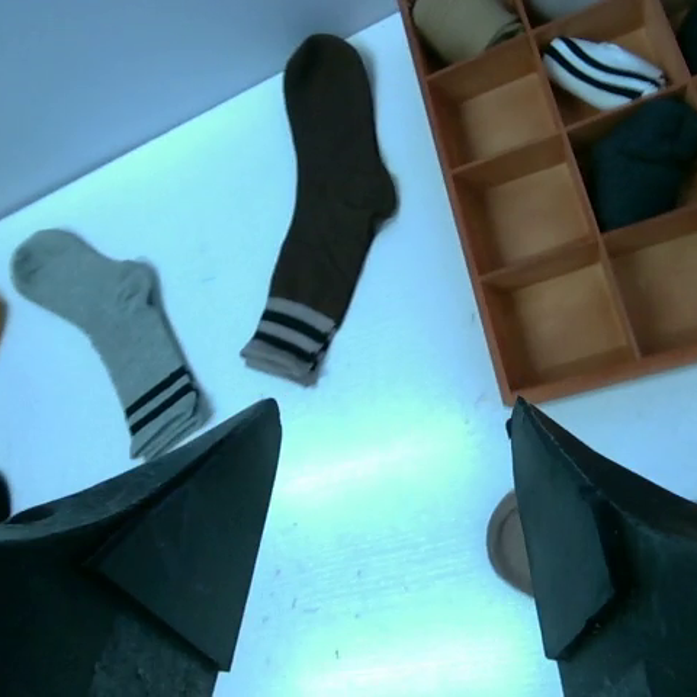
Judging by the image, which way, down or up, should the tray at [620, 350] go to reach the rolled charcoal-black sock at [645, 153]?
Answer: Up
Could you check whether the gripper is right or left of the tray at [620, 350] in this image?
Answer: Left
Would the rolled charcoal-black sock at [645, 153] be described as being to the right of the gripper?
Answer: Yes
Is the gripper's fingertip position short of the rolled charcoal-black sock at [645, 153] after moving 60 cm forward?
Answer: No
